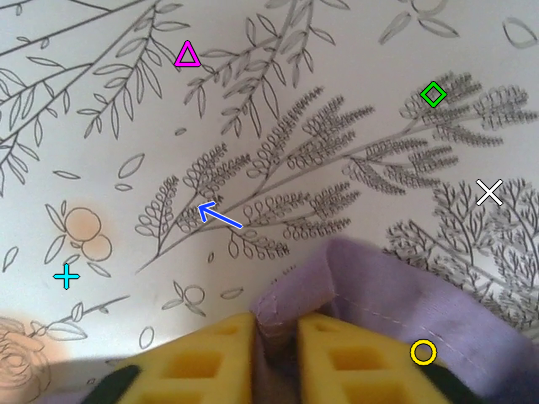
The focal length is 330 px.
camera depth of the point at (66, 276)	9.3 cm
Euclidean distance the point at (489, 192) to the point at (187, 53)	8.6 cm
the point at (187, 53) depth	8.2 cm
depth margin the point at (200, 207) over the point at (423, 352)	2.2 cm
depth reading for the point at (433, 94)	8.3 cm
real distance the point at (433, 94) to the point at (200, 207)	6.7 cm
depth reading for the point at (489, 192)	8.7 cm
